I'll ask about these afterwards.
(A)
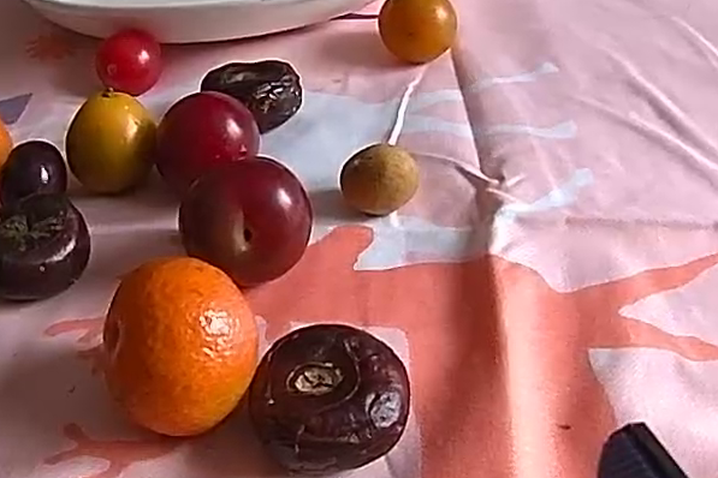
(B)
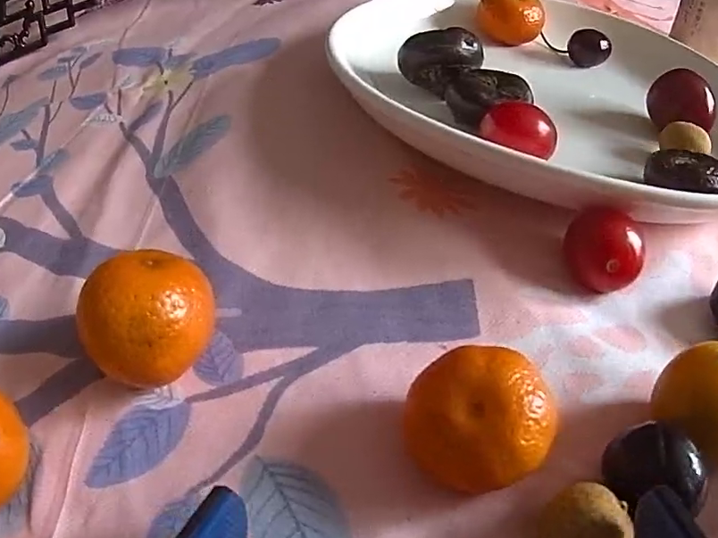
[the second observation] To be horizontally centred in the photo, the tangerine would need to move left.
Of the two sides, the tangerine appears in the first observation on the left.
